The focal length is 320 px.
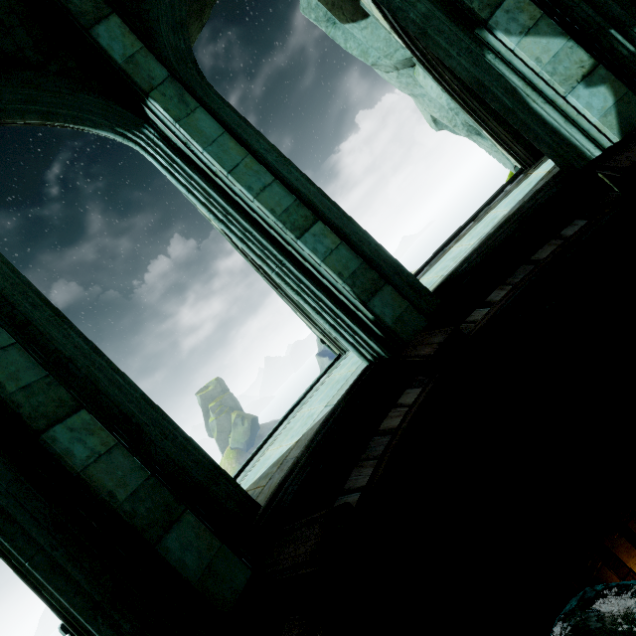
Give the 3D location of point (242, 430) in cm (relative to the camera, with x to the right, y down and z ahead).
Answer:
(-1542, 2319, 6538)

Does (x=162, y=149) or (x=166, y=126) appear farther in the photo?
(x=162, y=149)

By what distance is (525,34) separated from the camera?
3.41 metres

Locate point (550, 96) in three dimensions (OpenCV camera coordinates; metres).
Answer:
(2.65, -2.53, 3.63)

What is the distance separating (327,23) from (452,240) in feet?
19.3

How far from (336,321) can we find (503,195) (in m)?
5.15

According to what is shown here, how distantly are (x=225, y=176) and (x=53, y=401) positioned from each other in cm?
312

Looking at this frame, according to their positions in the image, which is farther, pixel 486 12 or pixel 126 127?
pixel 126 127

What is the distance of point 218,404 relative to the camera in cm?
7044

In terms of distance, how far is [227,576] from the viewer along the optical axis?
8.12 feet

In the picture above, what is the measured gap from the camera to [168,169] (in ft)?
14.7

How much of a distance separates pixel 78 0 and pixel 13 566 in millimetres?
6993

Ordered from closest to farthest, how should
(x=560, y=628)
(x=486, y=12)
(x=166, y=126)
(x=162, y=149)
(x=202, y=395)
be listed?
(x=560, y=628), (x=486, y=12), (x=166, y=126), (x=162, y=149), (x=202, y=395)

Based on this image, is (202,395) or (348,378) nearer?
(348,378)

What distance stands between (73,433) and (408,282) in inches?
154

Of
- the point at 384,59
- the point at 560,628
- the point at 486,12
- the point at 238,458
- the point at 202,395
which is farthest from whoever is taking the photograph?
the point at 202,395

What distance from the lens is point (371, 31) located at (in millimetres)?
6676

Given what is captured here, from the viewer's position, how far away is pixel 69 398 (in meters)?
2.61

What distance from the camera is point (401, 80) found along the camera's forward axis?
866cm

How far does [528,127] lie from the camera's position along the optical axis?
12.8 feet

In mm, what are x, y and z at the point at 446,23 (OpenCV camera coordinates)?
(1511, -3460, 3734)

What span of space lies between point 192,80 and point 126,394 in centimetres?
425

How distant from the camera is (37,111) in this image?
4.12 metres
